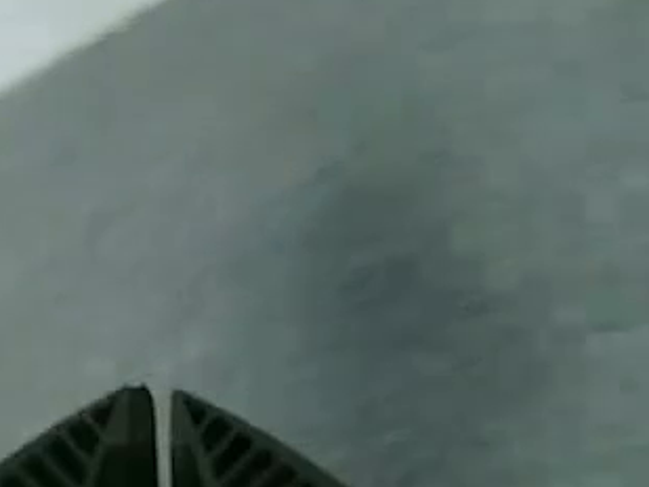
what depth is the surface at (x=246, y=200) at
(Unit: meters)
0.399 meters
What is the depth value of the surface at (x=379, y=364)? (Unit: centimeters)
36.4 centimeters
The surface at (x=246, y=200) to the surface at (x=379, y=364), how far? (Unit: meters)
0.090 meters
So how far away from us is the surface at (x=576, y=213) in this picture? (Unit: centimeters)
38.4 centimeters
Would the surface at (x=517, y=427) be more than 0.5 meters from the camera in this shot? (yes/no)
no
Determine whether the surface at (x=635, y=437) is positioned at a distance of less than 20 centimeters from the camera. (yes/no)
no
